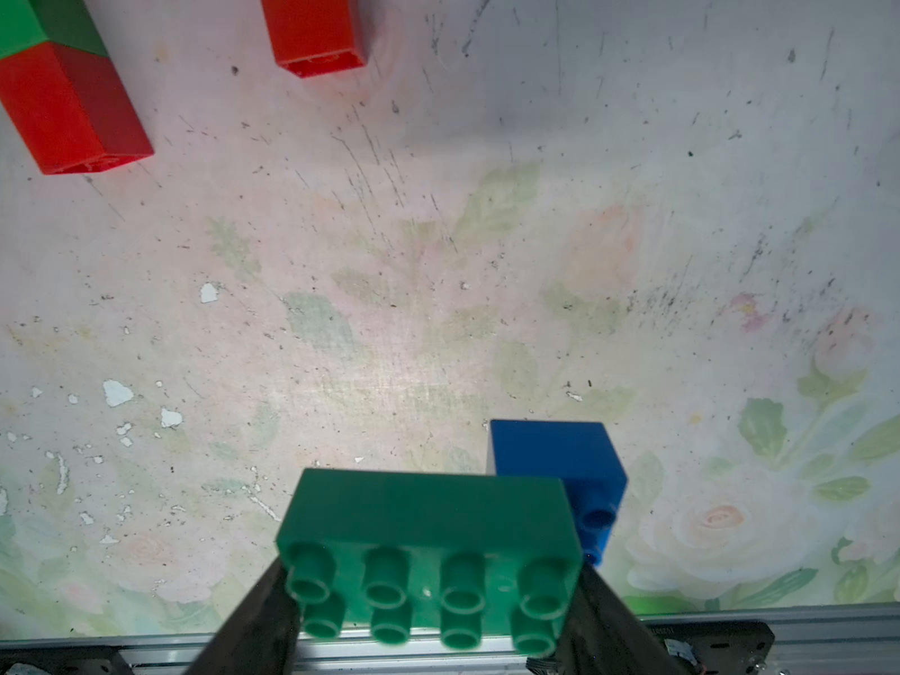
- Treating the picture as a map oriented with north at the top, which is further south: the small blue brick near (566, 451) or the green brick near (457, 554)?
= the green brick
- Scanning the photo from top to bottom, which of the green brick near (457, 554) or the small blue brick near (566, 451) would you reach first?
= the small blue brick
